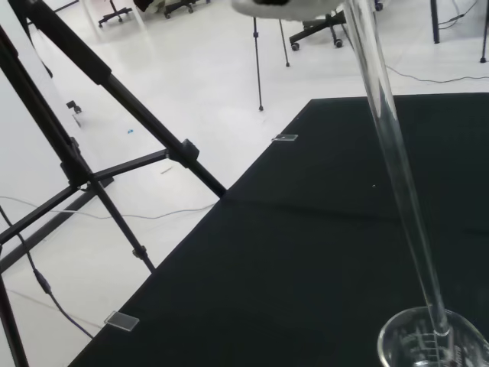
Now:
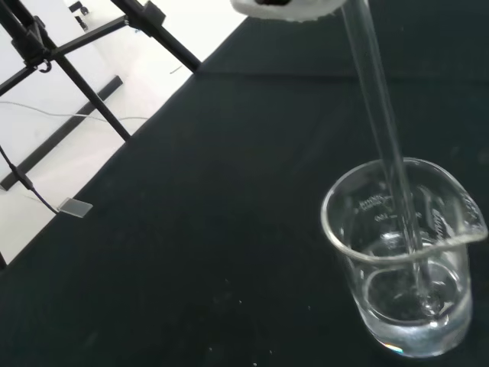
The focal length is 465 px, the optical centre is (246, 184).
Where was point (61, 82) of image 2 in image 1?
[55, 179]
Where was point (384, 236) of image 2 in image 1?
[416, 364]
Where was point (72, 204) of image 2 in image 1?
[119, 317]
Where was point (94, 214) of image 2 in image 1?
[142, 328]
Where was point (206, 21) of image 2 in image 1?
[196, 127]
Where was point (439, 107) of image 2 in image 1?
[439, 249]
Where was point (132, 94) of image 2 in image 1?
[123, 191]
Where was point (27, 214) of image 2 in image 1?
hidden
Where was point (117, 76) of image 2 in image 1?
hidden
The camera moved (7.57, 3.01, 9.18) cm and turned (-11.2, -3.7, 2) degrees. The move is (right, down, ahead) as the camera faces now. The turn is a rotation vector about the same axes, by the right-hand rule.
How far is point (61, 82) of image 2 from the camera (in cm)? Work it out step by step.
Match in image 1: (55, 179)
Lens distortion: small
Corrected for the turn = (55, 179) rotated by (11.2, 3.7, -2) degrees = (84, 94)
Shift in x = 84 - 61 = 23 px
Pixels from centre = 84 - 246 = -162 px
Depth = (focal length × move right - pixels from centre × move ahead) / shift = (465 × 7.57 - (-162) × 9.18) / 23 = (3520.05 - (-1487.16)) / 23 = 5007.21 / 23 = 217.7 cm
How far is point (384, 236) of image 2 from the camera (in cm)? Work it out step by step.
Match in image 1: (416, 364)
Lens distortion: small
Corrected for the turn = (416, 364) rotated by (11.2, 3.7, -2) degrees = (445, 263)
Shift in x = 445 - 384 = 61 px
Pixels from centre = 445 - 246 = 199 px
Depth = (focal length × move right - pixels from centre × move ahead) / shift = (465 × 7.57 - 199 × 9.18) / 61 = (3520.05 - 1826.82) / 61 = 1693.23 / 61 = 27.8 cm
